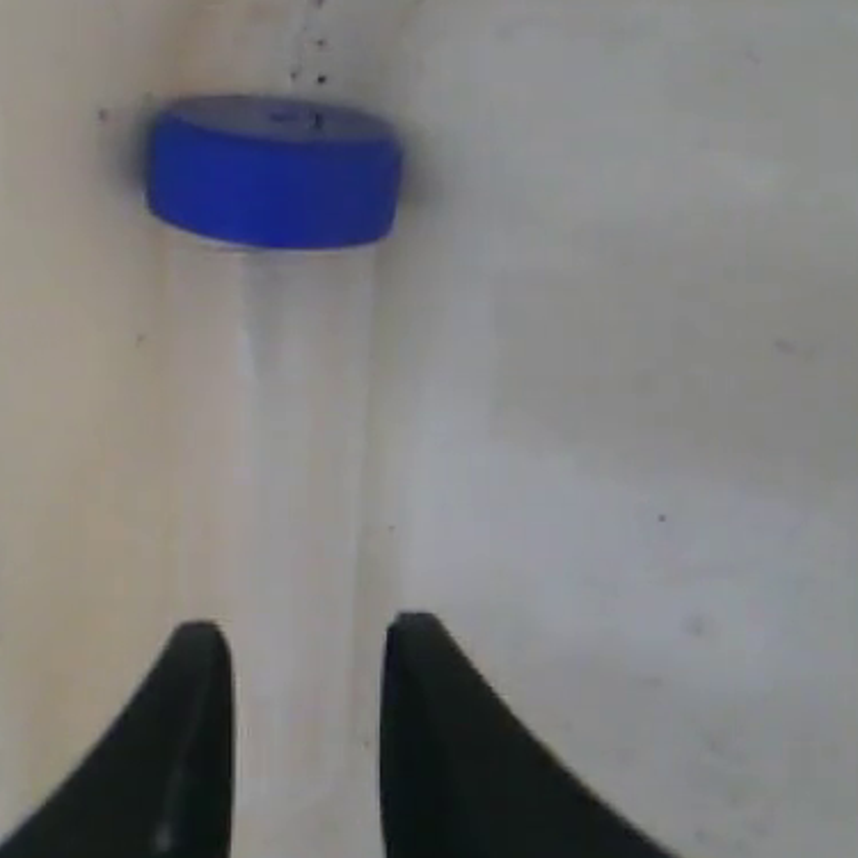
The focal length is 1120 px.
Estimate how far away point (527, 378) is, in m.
0.159
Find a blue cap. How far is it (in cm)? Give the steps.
Location: (271, 170)
Edge pixels: (141, 164), (399, 181)
Apparent size = sqrt((399 - 141)^2 + (181 - 164)^2) = 259 px
Physical size ≈ 3.4 cm
Distance = focal length * physical size / apparent size = 1120 * 3.4 / 259 = 14.7 cm
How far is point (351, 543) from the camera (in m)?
0.179
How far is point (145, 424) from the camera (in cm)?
17.8
